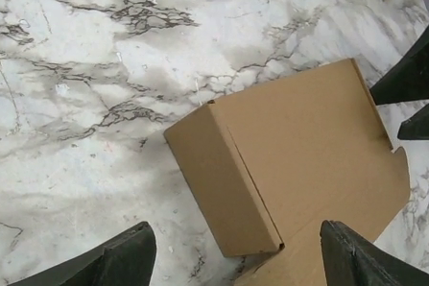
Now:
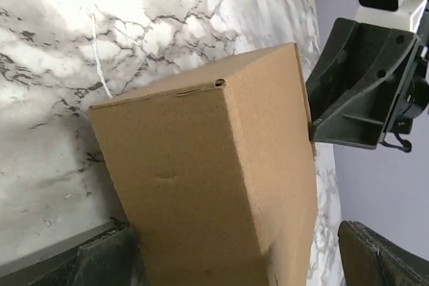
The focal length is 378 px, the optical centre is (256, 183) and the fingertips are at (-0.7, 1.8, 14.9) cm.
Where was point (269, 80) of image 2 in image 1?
[311, 93]
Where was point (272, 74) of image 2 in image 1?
[316, 88]
